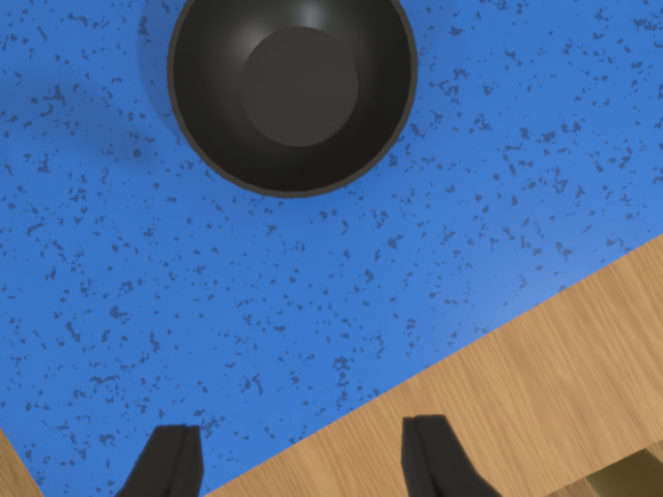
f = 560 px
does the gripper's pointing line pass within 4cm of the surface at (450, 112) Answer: no
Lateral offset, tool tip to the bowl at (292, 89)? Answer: left by 0.3cm
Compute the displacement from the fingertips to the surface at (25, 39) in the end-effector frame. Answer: left by 13.9cm, up by 8.3cm, forward by 21.2cm
